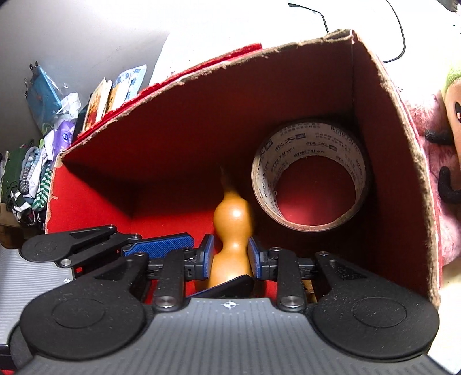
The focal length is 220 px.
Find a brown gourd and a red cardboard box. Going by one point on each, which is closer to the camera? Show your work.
Brown gourd: at (232, 228), depth: about 14.8 cm
Red cardboard box: at (287, 95), depth: about 12.4 cm
Comparison: 12.4 < 14.8
Closer: red cardboard box
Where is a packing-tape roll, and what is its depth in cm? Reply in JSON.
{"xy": [309, 176], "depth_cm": 19.2}
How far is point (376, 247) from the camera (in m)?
0.12
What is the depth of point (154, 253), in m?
0.15
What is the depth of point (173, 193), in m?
0.26
